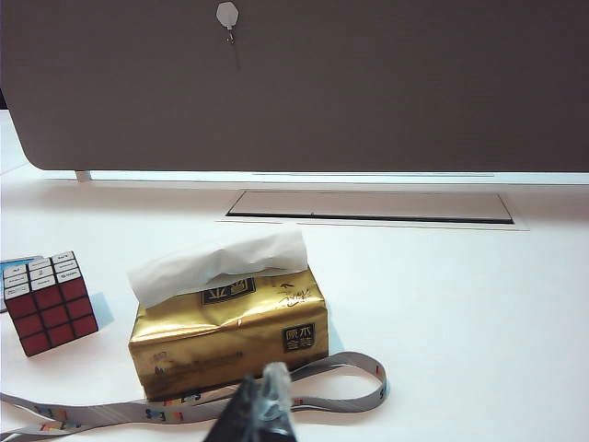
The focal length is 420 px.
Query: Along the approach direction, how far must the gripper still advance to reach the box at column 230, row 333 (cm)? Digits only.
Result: 13.8
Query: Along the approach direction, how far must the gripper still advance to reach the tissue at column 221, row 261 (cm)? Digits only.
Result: 18.2
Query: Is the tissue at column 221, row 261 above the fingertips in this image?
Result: Yes.
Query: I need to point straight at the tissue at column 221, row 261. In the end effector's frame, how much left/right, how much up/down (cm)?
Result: left: 5.2; down: 10.5
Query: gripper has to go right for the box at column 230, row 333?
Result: No.
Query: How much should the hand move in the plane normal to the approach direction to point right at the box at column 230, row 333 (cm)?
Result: left: 4.1; down: 13.2
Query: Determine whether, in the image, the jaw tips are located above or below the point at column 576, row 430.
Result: Above.
